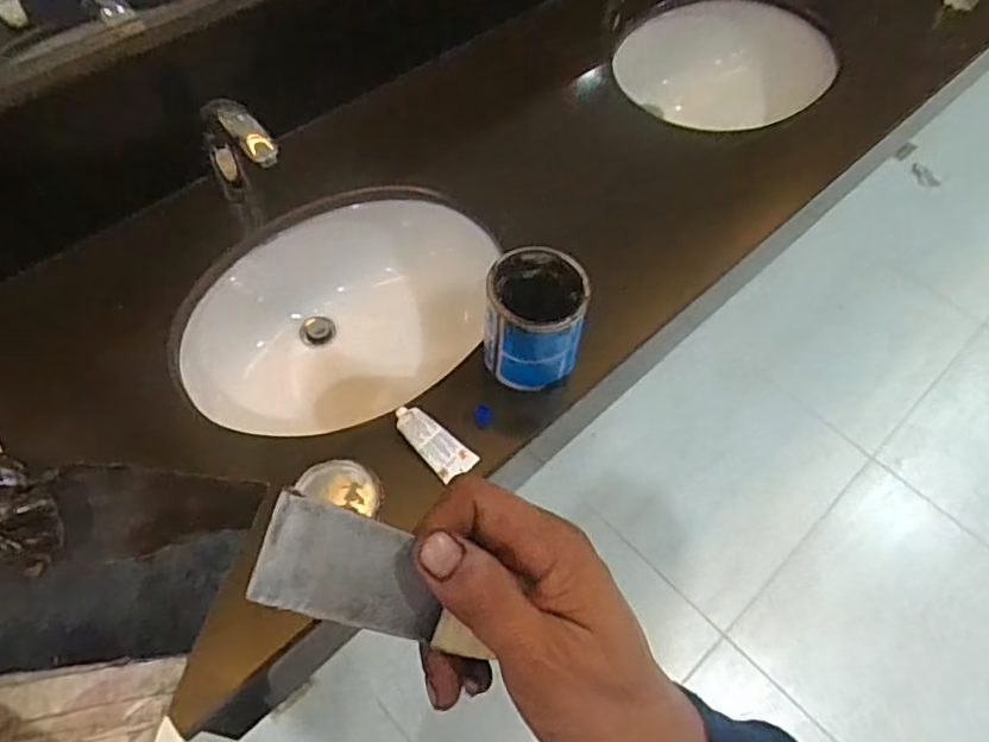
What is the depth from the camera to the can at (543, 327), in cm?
74.9
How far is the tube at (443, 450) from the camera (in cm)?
73.5
